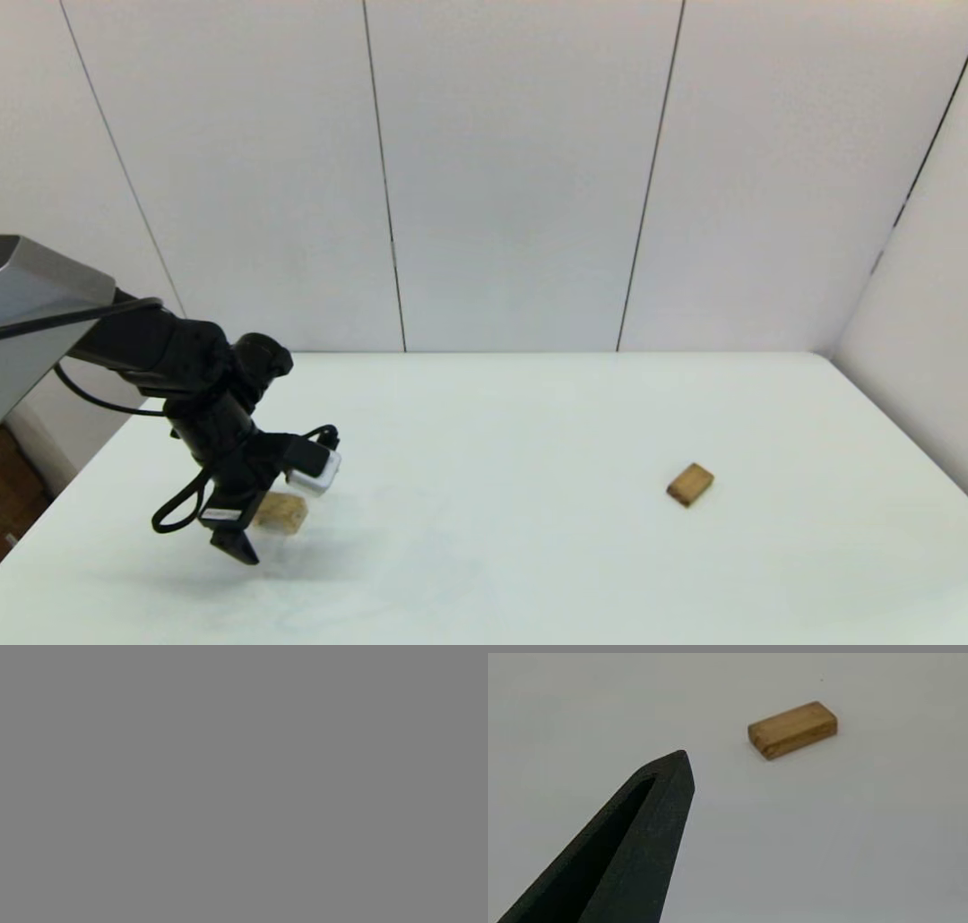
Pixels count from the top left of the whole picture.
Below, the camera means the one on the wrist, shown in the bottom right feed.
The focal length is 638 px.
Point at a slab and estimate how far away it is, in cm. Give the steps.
Pixel: (792, 729)
Opposite edges: (753, 744), (834, 715)
Size in pixels = sqrt((834 - 753)^2 + (744 - 715)^2) = 86 px
Actual size ≈ 6.9 cm
Distance = focal length * actual size / size in pixels = 638 * 6.9 / 86 = 51.2 cm
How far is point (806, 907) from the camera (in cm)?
39.0
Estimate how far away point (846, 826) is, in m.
0.44
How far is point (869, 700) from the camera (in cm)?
54.5
